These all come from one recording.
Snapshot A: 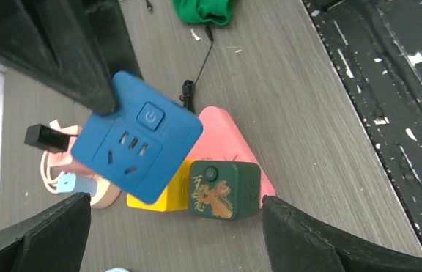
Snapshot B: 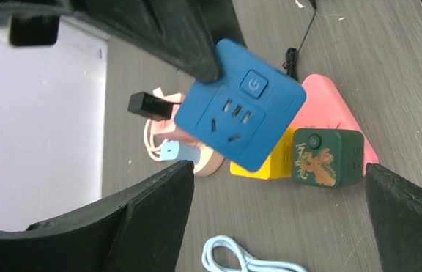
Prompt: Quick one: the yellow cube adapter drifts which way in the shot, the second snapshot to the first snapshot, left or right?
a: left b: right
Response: a

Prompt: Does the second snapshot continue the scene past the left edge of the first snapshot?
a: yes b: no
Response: a

